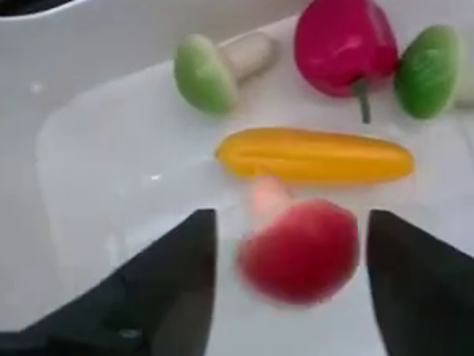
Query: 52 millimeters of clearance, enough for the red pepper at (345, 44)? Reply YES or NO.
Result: YES.
